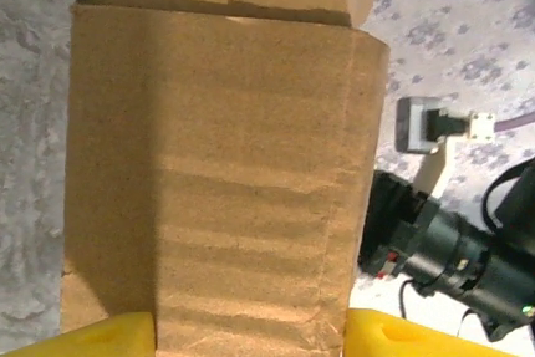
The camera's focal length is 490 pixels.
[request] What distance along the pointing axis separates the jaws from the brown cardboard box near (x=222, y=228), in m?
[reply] 0.010 metres
